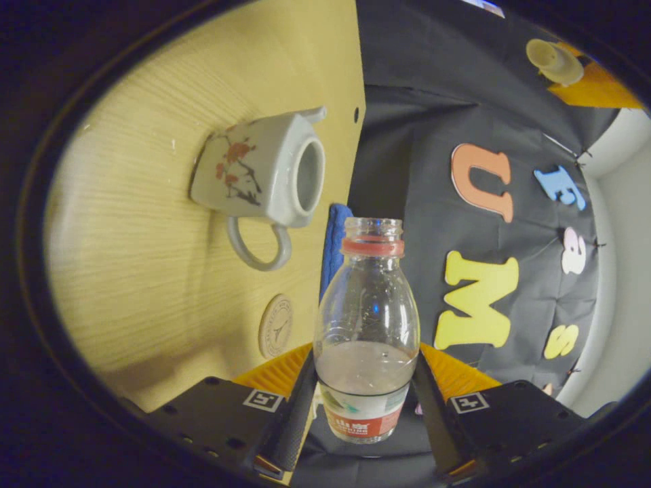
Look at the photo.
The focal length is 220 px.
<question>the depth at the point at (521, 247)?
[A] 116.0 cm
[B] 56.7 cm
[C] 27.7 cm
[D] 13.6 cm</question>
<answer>B</answer>
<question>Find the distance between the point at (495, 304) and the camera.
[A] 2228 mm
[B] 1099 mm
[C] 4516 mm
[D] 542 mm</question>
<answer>D</answer>
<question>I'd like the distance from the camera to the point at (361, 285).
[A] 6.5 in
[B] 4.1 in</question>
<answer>B</answer>
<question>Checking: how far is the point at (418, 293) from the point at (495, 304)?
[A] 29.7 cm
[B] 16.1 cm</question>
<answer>A</answer>
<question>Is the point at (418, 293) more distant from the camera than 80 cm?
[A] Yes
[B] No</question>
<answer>B</answer>
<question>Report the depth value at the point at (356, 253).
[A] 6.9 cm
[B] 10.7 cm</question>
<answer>B</answer>
